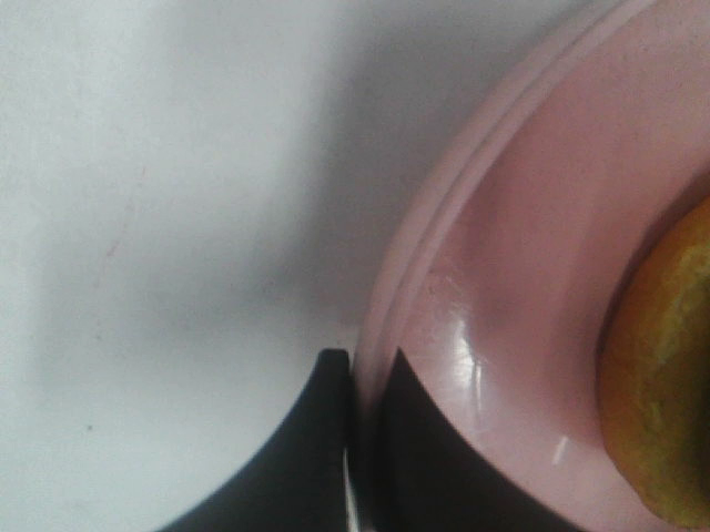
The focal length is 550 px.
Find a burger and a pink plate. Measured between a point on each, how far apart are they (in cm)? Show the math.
Burger: at (666, 378), depth ≈ 12.9 cm
Pink plate: at (521, 222), depth ≈ 12.2 cm
Gap across the image ≈ 5.0 cm
Depth gap = 12.9 - 12.2 = 0.7 cm
Distance = sqrt(gap across the image^2 + depth gap^2) = sqrt(5.0^2 + 0.7^2) = 5.0 cm
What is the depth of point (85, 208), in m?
0.12
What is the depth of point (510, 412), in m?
0.13
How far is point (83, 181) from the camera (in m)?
0.12
